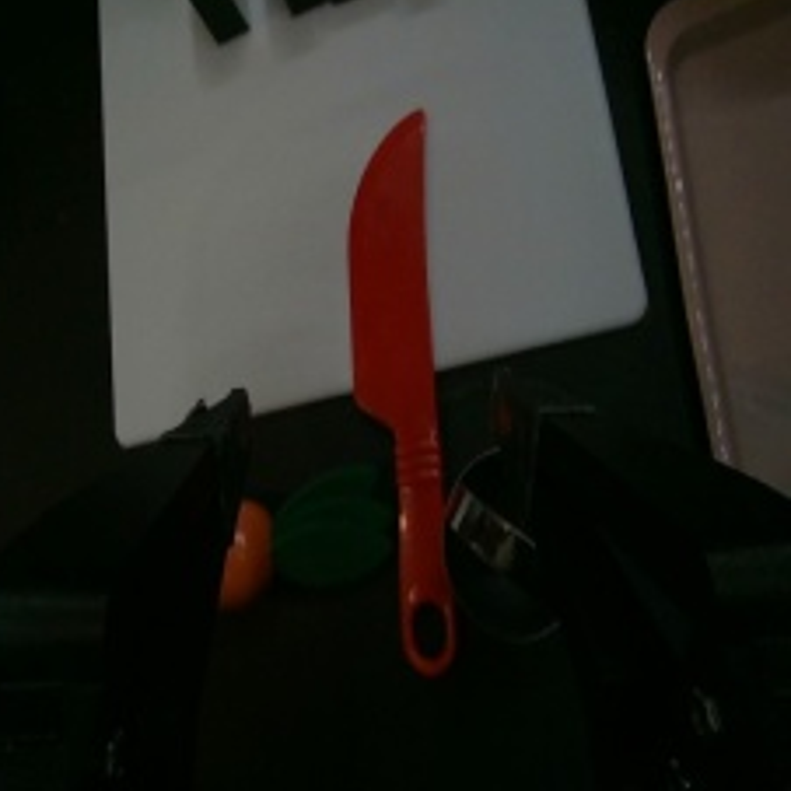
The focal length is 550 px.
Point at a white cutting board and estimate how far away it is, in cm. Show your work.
Location: (236, 169)
Edges: (105, 170), (612, 149)
Size in pixels = sqrt((612 - 105)^2 + (170 - 149)^2) = 507 px
Physical size: about 27.2 cm
Distance from the camera = focal length * physical size / size in pixels = 550 * 27.2 / 507 = 29.5 cm
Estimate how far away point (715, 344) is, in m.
0.227
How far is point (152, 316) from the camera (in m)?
0.299
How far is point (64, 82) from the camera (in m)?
0.344
